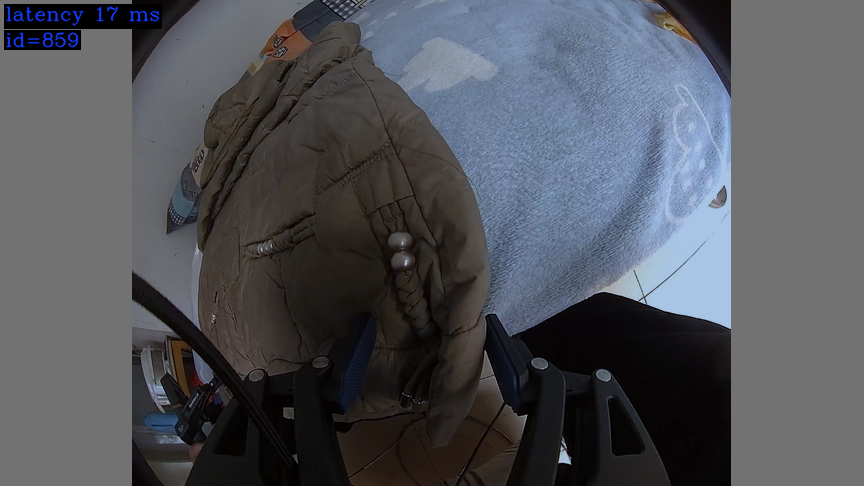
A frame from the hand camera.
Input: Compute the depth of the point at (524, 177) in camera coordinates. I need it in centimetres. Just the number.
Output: 11.5
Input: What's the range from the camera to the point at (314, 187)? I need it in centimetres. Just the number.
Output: 12.5
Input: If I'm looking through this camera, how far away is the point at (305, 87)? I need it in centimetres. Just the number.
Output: 18.6
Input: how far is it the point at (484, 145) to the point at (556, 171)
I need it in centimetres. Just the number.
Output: 4.4
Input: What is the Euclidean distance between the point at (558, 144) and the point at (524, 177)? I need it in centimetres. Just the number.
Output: 3.2
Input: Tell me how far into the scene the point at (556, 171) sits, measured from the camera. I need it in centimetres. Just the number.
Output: 10.8
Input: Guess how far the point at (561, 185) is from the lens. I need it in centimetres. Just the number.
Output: 10.8
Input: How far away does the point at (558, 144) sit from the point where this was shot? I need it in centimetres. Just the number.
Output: 10.5
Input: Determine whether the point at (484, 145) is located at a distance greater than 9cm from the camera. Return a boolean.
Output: true
